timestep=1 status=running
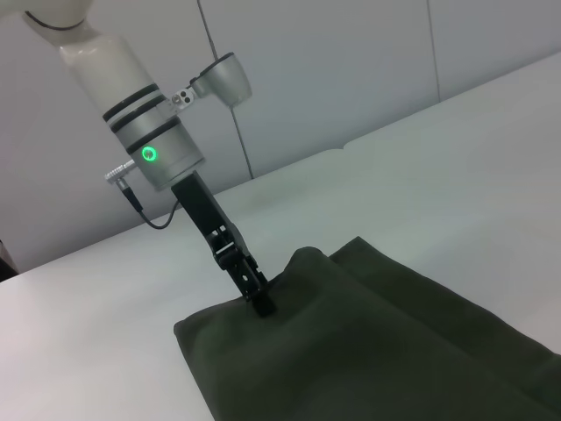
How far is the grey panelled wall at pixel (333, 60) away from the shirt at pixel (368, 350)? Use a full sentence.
Measured in 3D, the distance from the grey panelled wall at pixel (333, 60) to the shirt at pixel (368, 350) is 57.1cm.
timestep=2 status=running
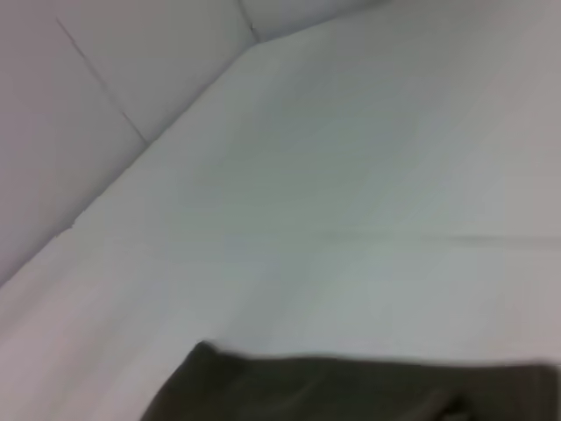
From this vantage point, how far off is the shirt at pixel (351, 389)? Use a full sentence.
The shirt at pixel (351, 389) sits 36.7cm from the camera.
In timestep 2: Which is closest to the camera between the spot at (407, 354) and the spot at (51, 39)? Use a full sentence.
Checking the spot at (407, 354) against the spot at (51, 39), the one with less depth is the spot at (407, 354).
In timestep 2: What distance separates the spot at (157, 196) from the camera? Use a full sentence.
The camera is separated from the spot at (157, 196) by 82.1cm.
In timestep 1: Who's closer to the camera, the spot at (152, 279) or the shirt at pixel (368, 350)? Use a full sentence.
Out of the spot at (152, 279) and the shirt at pixel (368, 350), closest to the camera is the shirt at pixel (368, 350).
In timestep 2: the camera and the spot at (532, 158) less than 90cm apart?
Yes
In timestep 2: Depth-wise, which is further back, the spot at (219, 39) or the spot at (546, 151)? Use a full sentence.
Between the spot at (219, 39) and the spot at (546, 151), the greater distance from the camera belongs to the spot at (219, 39).
